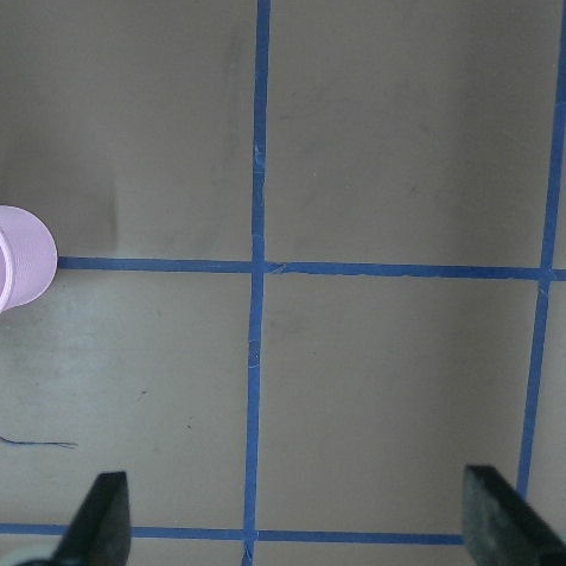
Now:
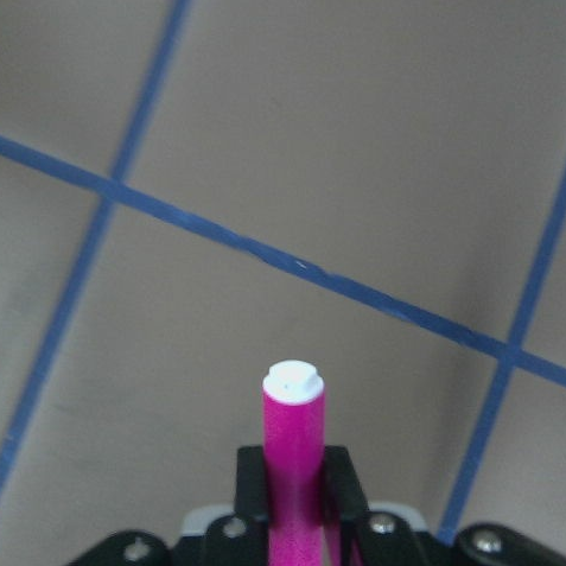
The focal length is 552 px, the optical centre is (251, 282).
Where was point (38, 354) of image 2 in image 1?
[257, 88]
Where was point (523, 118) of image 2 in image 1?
out of view
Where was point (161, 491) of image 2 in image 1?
[368, 148]
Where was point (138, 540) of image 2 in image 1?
on the gripper
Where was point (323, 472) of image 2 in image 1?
on the gripper
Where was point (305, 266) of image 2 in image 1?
out of view
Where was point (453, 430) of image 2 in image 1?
[550, 35]
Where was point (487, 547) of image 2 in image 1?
on the gripper
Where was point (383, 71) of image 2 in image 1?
out of view
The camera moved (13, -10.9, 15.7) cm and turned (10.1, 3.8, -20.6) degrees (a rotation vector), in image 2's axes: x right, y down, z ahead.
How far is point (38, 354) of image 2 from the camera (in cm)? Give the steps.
Same point in image 1: (257, 88)
Lens distortion: small
Corrected for the turn = (257, 88) rotated by (-10.1, -3.8, 20.6) degrees = (270, 198)
Disparity in x = 270 - 38 = 232 px
Pixels from centre = 270 - 251 = 19 px
Depth = (focal length * move right - pixels from centre * move ahead) / disparity = (552 * 13 - 19 * 15.7) / 232 = (7176 - 298.3) / 232 = 6877.7 / 232 = 29.6 cm
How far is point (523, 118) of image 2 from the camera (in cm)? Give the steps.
Same point in image 1: out of view, so can't triangulate
Depth ~ 31.1 cm
